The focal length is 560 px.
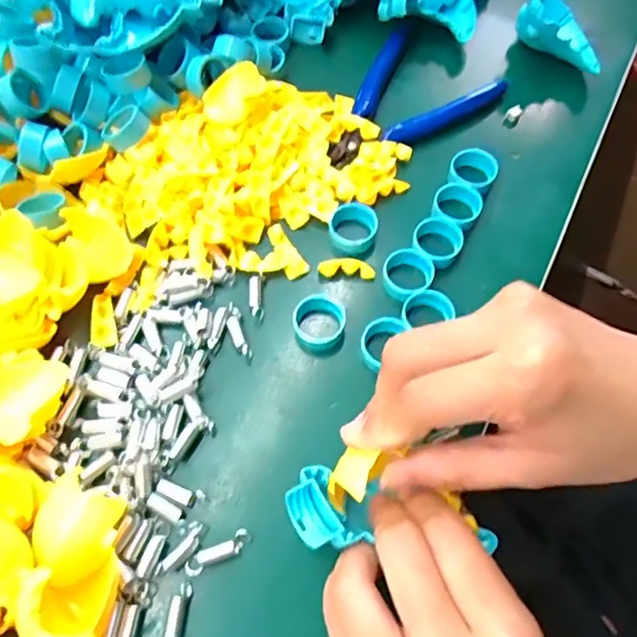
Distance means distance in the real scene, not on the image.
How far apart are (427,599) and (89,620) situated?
0.140 meters

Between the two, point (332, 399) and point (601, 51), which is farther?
point (601, 51)

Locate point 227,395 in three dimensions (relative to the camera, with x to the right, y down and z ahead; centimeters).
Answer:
(-4.4, 3.7, 27.1)

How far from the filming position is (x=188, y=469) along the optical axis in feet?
0.833

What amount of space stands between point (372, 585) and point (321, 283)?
149mm

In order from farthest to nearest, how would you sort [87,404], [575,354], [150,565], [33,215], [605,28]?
[605,28], [33,215], [87,404], [150,565], [575,354]

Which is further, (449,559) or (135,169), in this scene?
(135,169)

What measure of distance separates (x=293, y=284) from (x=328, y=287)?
1.9 centimetres

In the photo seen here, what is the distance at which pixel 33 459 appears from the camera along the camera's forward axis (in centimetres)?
25.1

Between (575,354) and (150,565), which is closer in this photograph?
(575,354)

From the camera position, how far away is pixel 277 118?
1.022 feet

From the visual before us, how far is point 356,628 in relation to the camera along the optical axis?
0.190 metres

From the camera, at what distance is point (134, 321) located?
0.278m

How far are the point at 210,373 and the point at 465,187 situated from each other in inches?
6.65

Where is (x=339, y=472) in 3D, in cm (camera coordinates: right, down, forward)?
(0.8, 6.0, 21.9)

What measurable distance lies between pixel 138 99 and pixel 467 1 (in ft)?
0.724

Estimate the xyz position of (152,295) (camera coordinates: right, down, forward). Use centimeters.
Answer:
(-8.5, -1.2, 28.6)

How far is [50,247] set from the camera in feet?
0.910

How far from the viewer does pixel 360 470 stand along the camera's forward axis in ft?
0.703

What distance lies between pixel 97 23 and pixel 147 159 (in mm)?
81

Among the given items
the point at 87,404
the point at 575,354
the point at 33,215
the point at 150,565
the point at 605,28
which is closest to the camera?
the point at 575,354

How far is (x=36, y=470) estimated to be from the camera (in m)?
0.250

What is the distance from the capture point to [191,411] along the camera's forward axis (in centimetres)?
25.9
